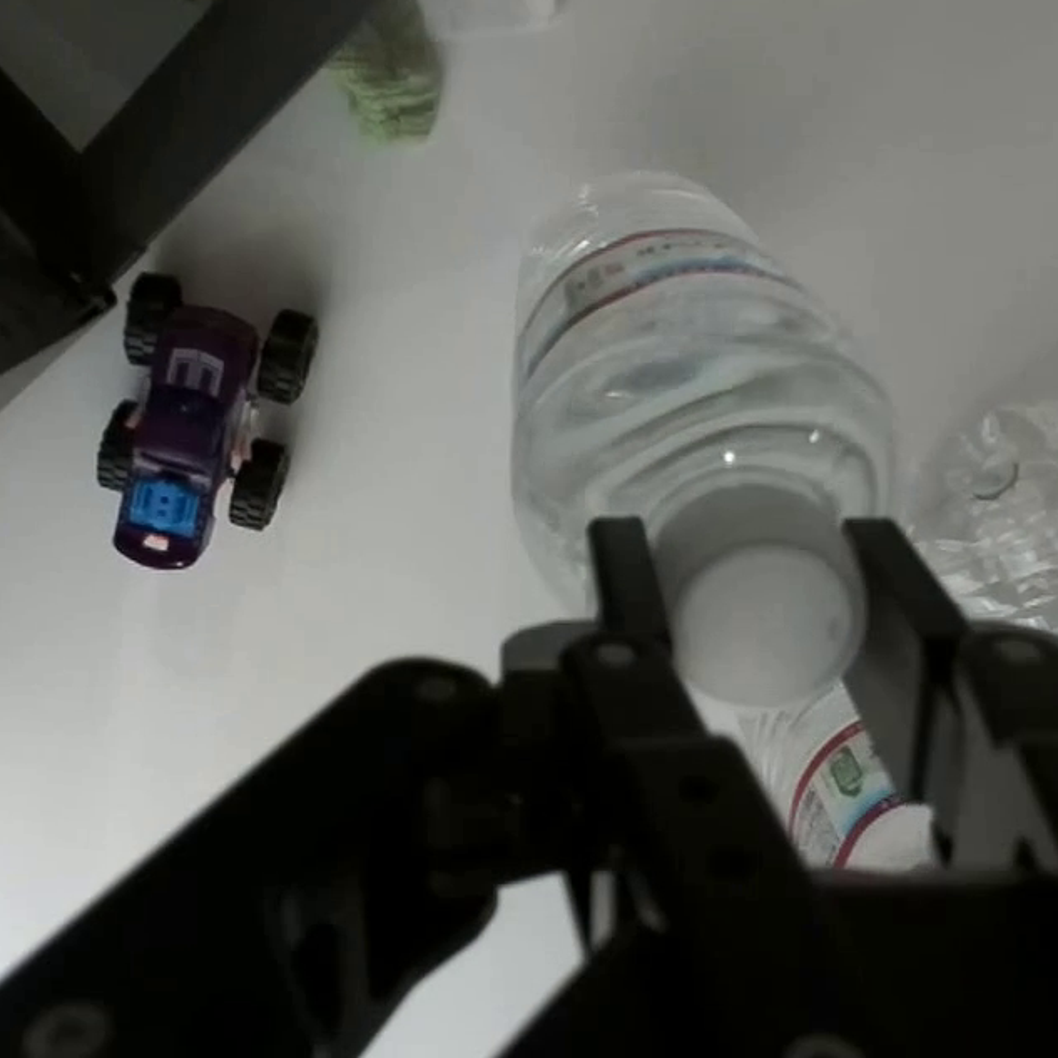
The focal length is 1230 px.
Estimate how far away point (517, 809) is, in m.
0.119
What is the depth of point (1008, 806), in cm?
10.5
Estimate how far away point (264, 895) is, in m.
0.091
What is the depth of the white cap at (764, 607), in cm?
15.9
